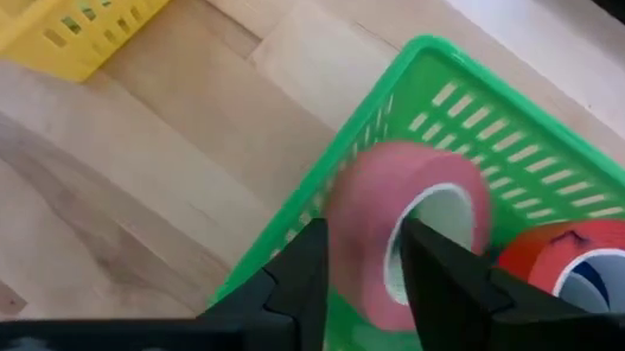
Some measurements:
Need to know if the blurred red tape roll near [368, 217] is further from the camera than the surface at [90, 70]. -> no
How far apart are the surface at [17, 250] and the blurred red tape roll near [368, 217] in real space, point to point, in mm? No need to be exact. Just the number. -> 144
what is distance between the surface at [498, 164] and the surface at [599, 298]
Give it in mm. No need to be exact. Just the number. -> 62
How far is the surface at [19, 299] to the surface at [191, 101], in mm? No need to be exact. Just the number. -> 104
